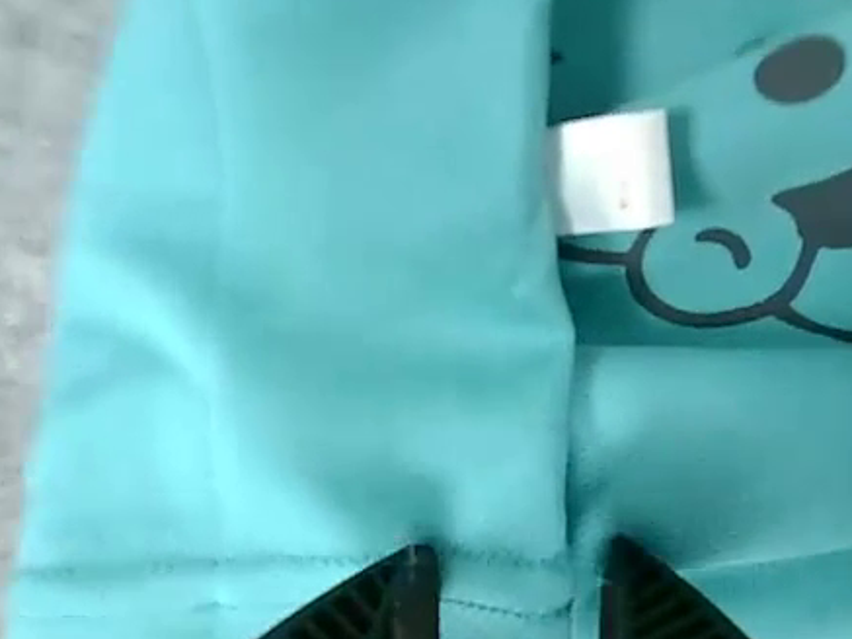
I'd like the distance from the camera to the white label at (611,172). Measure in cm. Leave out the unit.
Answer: 11.5
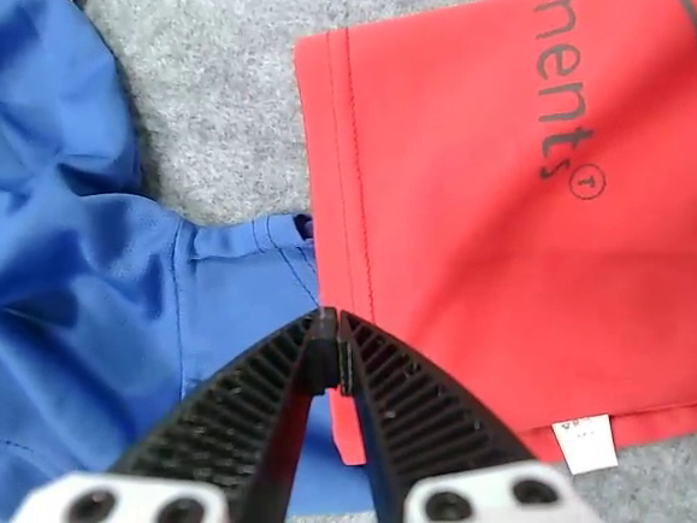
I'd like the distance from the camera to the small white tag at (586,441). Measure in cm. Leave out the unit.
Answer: 16.9
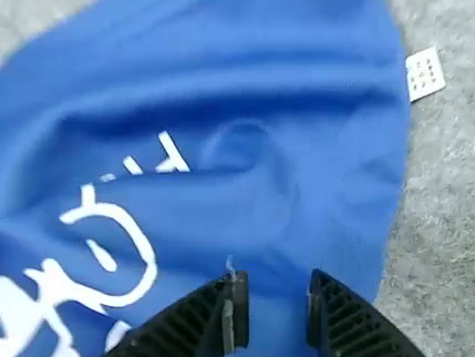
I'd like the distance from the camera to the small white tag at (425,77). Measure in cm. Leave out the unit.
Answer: 15.9
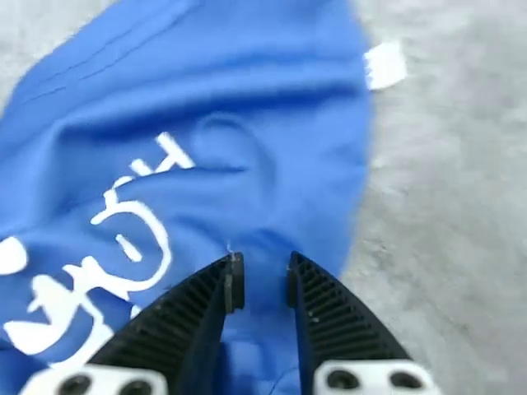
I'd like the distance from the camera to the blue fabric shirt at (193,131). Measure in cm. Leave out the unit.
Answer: 13.1
